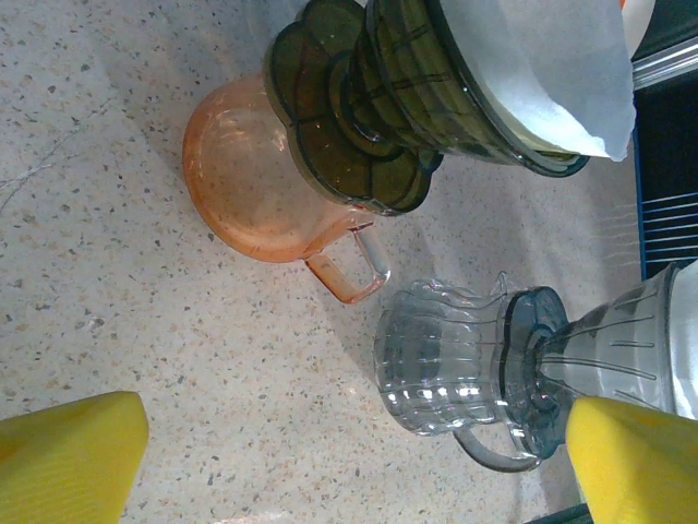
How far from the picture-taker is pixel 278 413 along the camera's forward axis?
0.795ft

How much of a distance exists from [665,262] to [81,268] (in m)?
0.855

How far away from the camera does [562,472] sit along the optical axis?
0.449m

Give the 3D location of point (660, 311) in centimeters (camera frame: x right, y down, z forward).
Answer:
(12.6, 2.0, 17.0)

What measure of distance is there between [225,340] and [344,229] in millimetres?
88

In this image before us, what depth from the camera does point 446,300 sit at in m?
0.276

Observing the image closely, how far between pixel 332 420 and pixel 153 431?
10.7 cm

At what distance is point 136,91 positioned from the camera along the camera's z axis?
0.692 ft

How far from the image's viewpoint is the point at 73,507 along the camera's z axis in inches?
2.82

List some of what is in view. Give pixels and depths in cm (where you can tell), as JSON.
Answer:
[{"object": "dark dripper", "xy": [436, 98], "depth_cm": 11.5}, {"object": "orange jug", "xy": [251, 186], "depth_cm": 23.7}, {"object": "clear dripper", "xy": [616, 338]}, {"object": "clear glass jug", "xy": [436, 366]}]

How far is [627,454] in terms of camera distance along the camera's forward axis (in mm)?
73

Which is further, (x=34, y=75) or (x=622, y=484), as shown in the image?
(x=34, y=75)

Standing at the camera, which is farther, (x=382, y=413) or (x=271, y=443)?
(x=382, y=413)

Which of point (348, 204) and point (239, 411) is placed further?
point (239, 411)

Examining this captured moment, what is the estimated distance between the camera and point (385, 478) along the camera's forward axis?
28.8 centimetres

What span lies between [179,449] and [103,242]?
10.5 centimetres

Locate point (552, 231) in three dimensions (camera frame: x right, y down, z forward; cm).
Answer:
(23.9, -3.4, 49.6)

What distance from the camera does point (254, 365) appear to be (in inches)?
9.29
